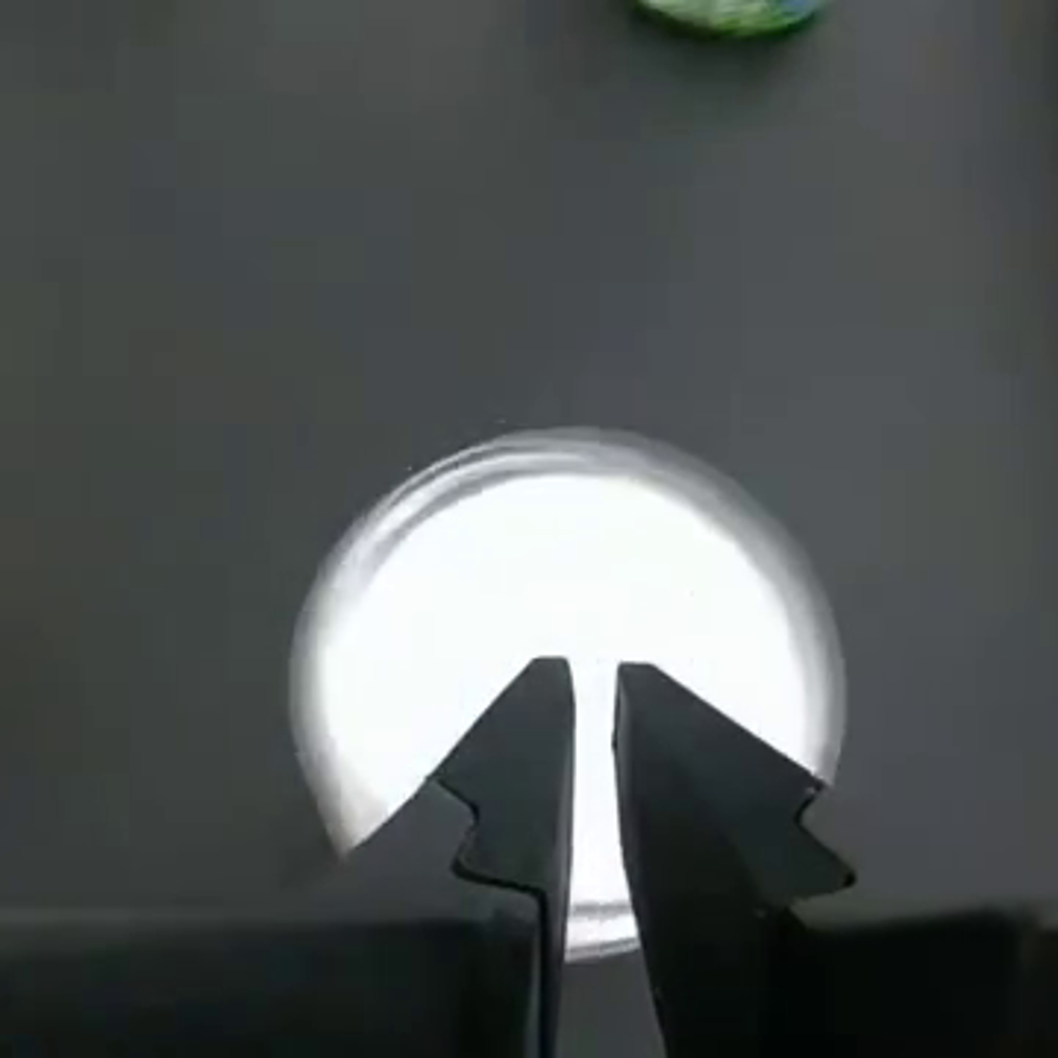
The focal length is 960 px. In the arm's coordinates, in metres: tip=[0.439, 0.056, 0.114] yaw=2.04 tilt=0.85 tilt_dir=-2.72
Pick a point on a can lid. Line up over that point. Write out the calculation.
Can lid: pixel (565, 630)
Going straight down, the gripper lands at: (525, 862)
Gap right in the image ≈ 0.001 m
Gap up in the image ≈ 0.025 m
Image right, in the arm's axes = (cos(yaw), sin(yaw)) = (cos(2.04), sin(2.04)) = (-0.452, 0.892)
Image up, in the arm's axes = (-sin(yaw), cos(yaw)) = (-0.892, -0.452)
Move = gap right × image right + gap up × image up = 0.001 × (-0.452, 0.892) + 0.025 × (-0.892, -0.452) = (-0.023, -0.010) m
New position = tip + move = (0.439, 0.056) + (-0.023, -0.010) = (0.416, 0.046) m
Length of the move = √((-0.023)² + (-0.010)²) = 0.025 m
Lined up to begin with (within 0.02 m)? 0.025 ≥ 0.02, so no
